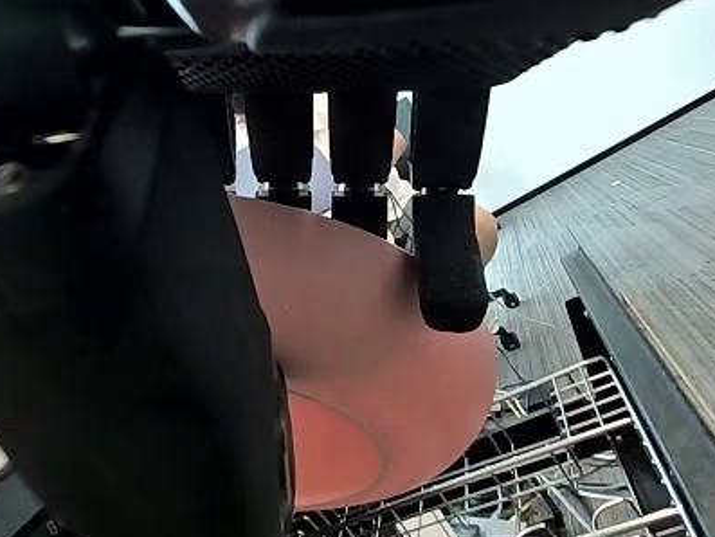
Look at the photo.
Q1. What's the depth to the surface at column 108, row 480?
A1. about 2.5 in

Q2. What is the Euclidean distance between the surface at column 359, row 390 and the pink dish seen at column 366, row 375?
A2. about 0.2 in

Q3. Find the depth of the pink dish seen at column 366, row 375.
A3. about 5.1 in

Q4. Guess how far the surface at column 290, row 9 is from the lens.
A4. about 2.1 in

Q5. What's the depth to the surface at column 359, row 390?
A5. about 5.2 in

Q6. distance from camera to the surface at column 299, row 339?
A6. about 4.8 in

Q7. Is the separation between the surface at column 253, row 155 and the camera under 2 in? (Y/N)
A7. N

